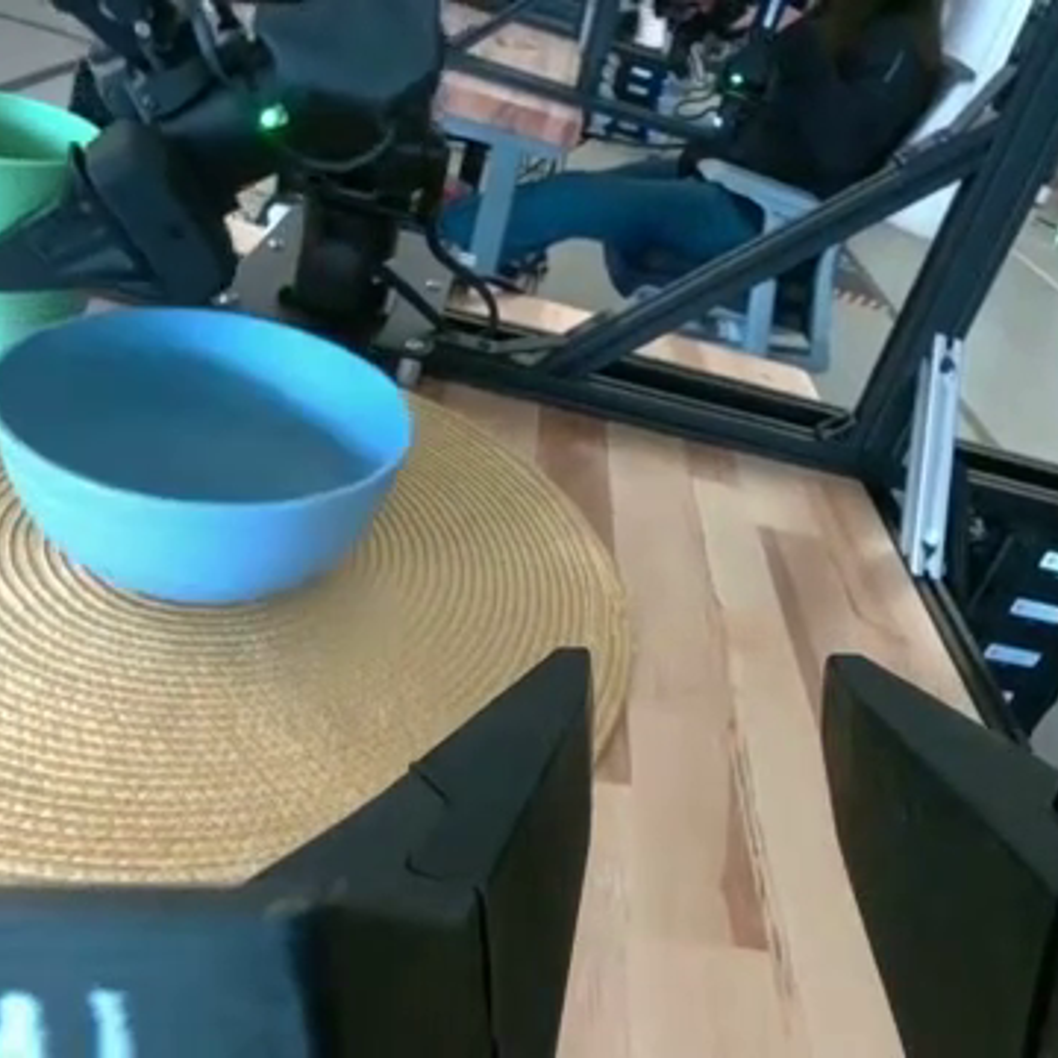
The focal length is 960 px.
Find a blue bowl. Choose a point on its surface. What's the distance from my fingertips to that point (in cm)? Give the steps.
Where the fingertips would meet: pixel (726, 704), depth: about 11.0 cm
Blue bowl: pixel (198, 427), depth: about 41.1 cm
Ahead = object depth - fingertip depth = 41.1 - 11.0 = 30.1 cm
Right of the fingertips: about -20.1 cm
Down from the fingertips: about -6.7 cm
Straight-line distance = sqrt(ahead^2 + right^2 + down^2) = sqrt(30.1^2 + (-20.1)^2 + (-6.7)^2) = 36.8 cm
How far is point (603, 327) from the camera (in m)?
0.592
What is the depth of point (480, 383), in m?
0.598
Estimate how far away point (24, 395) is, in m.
0.336
